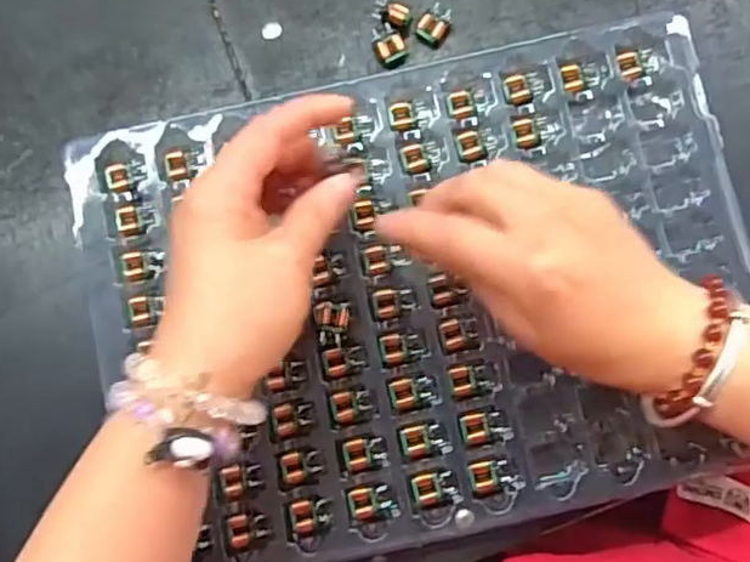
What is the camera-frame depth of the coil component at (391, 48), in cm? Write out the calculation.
Edges: (391, 31), (391, 69)
Real size across the line of sight ~ 2.1 cm
Apparent size = 69 - 31 = 38 px
Focal length ~ 680 px
Depth = focal length * real size / apparent size = 680 * 2.1 / 38 = 37.6 cm
